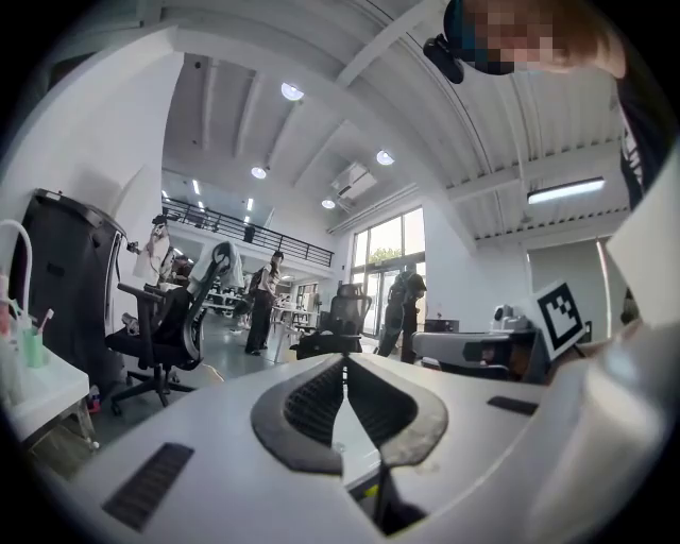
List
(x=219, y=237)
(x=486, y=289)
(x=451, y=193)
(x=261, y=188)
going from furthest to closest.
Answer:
(x=261, y=188) > (x=219, y=237) > (x=486, y=289) > (x=451, y=193)

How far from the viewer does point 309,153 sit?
15.339 ft

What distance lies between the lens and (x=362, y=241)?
6303 millimetres

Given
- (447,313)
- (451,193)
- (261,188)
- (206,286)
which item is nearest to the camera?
(206,286)

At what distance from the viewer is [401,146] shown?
4.004ft

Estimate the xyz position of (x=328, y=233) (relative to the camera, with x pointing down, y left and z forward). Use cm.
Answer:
(-178.5, 59.0, 708.5)

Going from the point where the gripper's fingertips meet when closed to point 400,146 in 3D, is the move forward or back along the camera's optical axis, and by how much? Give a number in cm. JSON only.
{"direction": "forward", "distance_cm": 111.1}

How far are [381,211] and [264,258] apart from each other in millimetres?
4533

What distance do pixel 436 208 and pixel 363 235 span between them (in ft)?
9.991

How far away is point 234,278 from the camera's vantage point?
98.3 centimetres

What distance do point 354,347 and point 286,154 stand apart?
6.237 m

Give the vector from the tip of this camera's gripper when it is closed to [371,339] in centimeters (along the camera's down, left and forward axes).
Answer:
(199.3, -89.0, 454.2)

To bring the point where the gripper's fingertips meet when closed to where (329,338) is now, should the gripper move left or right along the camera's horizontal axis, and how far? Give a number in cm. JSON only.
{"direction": "left", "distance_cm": 11.5}

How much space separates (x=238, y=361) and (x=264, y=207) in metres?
6.073

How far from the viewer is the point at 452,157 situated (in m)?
1.392

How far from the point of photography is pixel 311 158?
4.866 meters

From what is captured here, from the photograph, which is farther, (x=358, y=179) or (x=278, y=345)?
(x=358, y=179)

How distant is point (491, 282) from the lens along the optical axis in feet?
8.326

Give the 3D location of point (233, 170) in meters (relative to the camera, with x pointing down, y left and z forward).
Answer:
(-3.831, 4.063, 4.720)

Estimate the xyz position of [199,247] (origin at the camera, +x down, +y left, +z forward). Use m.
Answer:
(-0.843, 4.667, 4.198)

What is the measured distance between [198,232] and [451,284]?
730.7cm

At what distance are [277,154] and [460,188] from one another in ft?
18.655

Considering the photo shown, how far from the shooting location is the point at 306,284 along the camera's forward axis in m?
7.090

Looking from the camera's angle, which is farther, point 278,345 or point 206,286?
point 278,345

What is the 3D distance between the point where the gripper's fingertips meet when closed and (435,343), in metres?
0.099

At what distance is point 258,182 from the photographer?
17.477 feet

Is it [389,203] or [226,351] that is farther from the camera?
[389,203]
